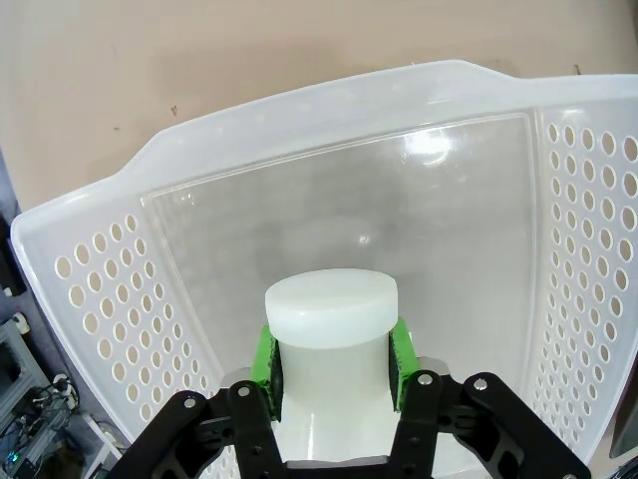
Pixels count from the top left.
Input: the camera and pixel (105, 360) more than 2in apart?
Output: Yes.
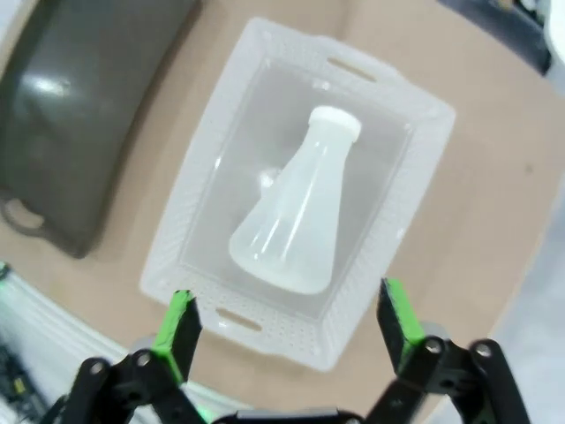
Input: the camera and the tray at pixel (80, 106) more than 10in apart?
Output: Yes.
